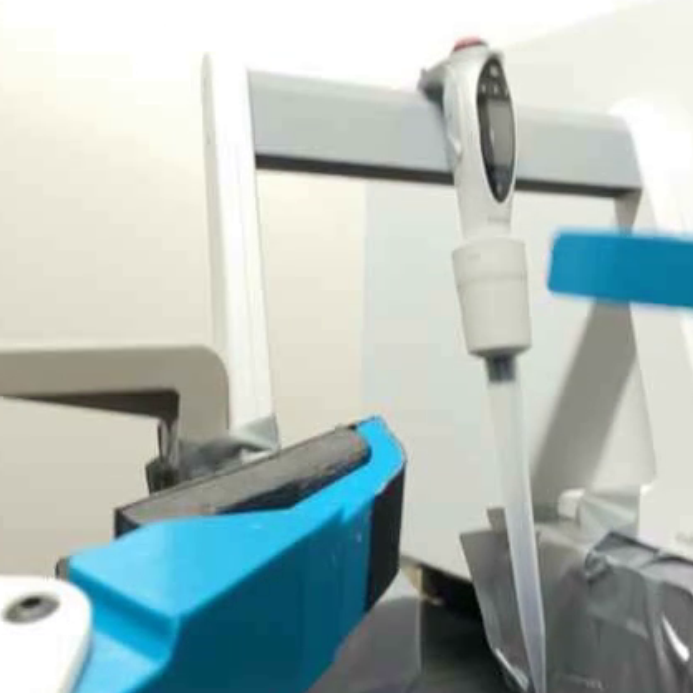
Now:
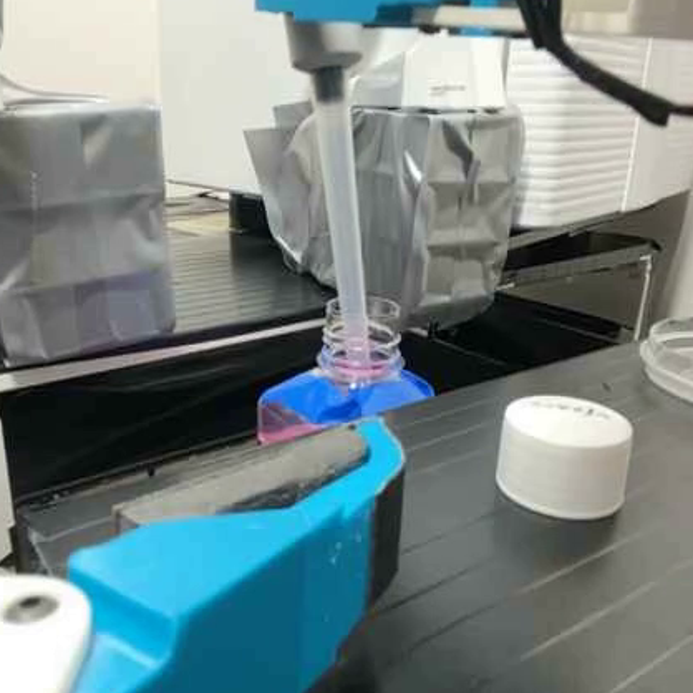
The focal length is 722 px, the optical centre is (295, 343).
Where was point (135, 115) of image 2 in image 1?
[395, 605]
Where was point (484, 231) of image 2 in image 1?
out of view
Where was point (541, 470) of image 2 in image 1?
out of view
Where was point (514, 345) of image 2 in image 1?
out of view
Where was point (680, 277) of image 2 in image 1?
out of view
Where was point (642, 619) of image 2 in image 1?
out of view
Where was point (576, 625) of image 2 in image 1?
out of view
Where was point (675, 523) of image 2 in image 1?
out of view
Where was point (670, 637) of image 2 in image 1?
out of view
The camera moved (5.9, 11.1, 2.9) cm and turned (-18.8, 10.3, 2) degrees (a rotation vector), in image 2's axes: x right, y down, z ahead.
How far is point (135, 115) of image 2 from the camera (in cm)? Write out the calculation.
Match in image 1: (395, 605)
Lens distortion: small
Corrected for the turn = (395, 605) rotated by (18.8, -10.3, -2) degrees = (266, 355)
Parallax in y = 355 − 115 = 240 px
Pixels from centre = 355 − 343 = 12 px
Depth = (focal length × move down − pixels from centre × move ahead) ÷ parallax = (722 × 11.1 − 12 × 2.9) ÷ 240 = (8014.2 − 34.8) ÷ 240 = 7979.4 ÷ 240 = 33.2 cm
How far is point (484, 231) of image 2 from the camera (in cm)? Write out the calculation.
Match in image 1: out of view, so can't triangulate
Depth ≈ 44.7 cm
